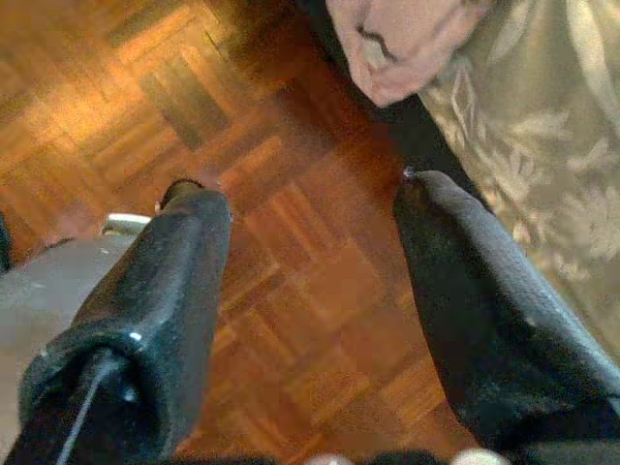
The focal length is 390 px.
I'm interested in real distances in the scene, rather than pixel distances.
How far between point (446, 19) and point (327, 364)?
1.916 ft

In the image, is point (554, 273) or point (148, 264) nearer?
point (148, 264)

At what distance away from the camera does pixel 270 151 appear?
24.92 inches

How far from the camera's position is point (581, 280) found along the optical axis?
1.346 feet

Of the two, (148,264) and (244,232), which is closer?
(148,264)

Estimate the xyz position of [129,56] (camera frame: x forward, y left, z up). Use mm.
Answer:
(576, 272, 252)

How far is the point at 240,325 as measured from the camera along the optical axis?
2.221ft

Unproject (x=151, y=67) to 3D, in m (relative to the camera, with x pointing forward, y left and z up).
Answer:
(0.584, 0.242, 0.239)

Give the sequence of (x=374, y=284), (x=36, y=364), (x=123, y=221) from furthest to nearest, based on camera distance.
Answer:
(x=374, y=284) → (x=123, y=221) → (x=36, y=364)

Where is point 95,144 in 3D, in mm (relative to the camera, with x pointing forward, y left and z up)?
(585, 327, 123)

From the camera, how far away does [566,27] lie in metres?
0.27

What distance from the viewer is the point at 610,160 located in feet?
1.00

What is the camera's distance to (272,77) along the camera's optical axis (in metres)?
0.61

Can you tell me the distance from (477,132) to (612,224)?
14.5cm

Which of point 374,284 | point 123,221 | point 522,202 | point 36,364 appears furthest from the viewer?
point 374,284

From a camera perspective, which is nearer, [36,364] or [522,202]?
[36,364]

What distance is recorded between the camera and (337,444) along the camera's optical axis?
28.99 inches

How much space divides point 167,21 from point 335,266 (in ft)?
1.54

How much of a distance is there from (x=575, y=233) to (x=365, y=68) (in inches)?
10.89

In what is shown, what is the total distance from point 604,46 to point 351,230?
0.46 metres

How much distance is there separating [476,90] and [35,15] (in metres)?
0.60

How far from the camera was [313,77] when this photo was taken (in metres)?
0.62

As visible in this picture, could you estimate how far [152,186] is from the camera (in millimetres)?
607
